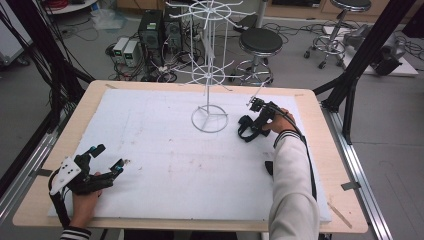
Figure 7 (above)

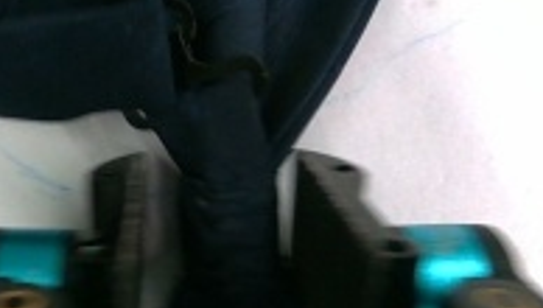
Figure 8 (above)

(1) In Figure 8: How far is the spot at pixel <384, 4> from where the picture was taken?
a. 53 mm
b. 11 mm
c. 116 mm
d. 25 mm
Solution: c
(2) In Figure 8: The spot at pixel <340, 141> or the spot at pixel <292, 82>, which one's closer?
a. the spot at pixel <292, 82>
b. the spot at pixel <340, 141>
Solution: a
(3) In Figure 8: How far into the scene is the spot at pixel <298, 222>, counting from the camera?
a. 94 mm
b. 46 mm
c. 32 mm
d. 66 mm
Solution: a
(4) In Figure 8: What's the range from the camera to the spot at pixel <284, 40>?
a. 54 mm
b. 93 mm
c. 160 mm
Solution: b
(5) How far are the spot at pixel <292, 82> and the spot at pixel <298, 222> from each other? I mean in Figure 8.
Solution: 21 mm
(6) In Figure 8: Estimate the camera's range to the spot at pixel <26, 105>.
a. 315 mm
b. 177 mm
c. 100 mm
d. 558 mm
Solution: c
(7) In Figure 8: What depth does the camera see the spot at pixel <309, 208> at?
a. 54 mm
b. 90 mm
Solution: b
